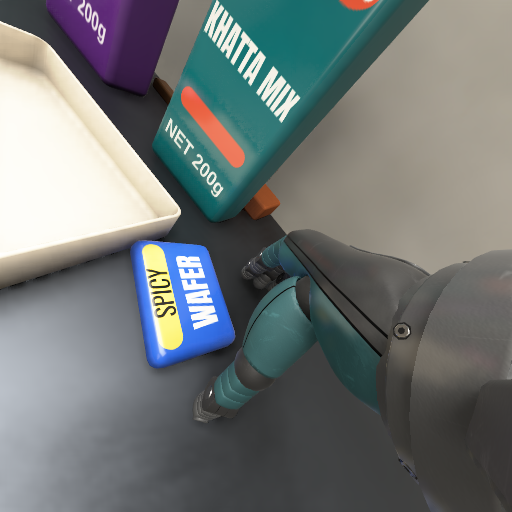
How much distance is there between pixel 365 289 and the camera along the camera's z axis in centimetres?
6.3

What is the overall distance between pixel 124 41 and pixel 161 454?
0.373m

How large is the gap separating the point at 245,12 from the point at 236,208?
0.505ft

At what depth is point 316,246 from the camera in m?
0.100

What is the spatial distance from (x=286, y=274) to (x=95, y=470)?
0.171 meters

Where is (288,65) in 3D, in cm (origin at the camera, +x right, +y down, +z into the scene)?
(2.4, -13.8, 15.5)

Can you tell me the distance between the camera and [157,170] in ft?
0.780

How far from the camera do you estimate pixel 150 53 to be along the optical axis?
258 mm

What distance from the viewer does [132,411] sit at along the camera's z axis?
11.6cm

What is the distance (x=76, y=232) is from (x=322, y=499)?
25.8 centimetres

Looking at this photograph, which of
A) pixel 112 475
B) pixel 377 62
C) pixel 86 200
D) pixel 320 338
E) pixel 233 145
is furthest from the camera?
pixel 377 62

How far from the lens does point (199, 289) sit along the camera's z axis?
16.5 centimetres

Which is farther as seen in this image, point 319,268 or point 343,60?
point 343,60

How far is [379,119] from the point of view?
308 millimetres

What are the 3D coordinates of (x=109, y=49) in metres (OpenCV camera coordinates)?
(-0.162, -0.228, 0.235)

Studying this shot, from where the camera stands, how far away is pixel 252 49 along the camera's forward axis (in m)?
0.162

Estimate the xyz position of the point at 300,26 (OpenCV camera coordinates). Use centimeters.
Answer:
(3.0, -15.5, 14.4)

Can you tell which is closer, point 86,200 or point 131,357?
point 131,357

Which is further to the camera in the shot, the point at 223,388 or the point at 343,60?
the point at 343,60

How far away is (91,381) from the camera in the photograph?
112 mm

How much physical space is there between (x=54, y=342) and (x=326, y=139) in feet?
1.309

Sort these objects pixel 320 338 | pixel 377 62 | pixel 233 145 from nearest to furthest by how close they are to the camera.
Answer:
1. pixel 320 338
2. pixel 233 145
3. pixel 377 62

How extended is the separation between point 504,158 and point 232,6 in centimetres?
34.9
